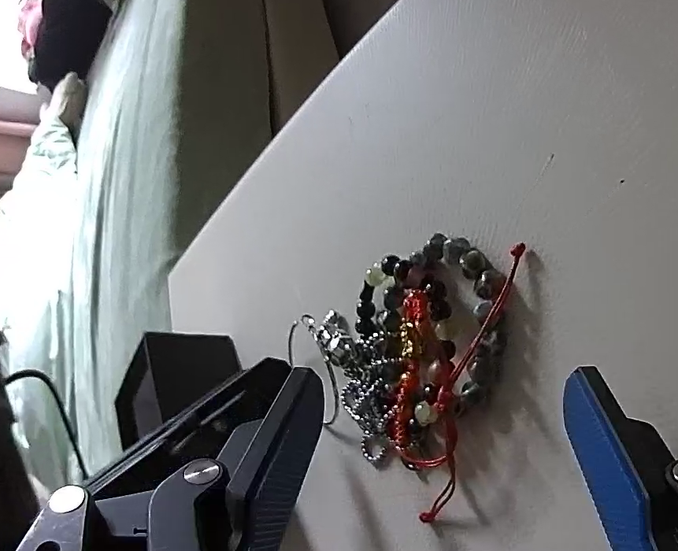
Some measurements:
Checking: how far is pixel 109,377 from my camera right now?
Options: 957 mm | 1540 mm | 2479 mm | 594 mm

594 mm

From where this photo was taken, how far away is pixel 607,74?
Options: 264 mm | 126 mm

126 mm

I want the depth gap: how far behind pixel 626,542 is pixel 77,249?
Options: 109 mm | 470 mm | 226 mm | 979 mm

979 mm

What is the distance between the camera and pixel 335,530?
Options: 215 mm | 129 mm | 78 mm | 356 mm

215 mm

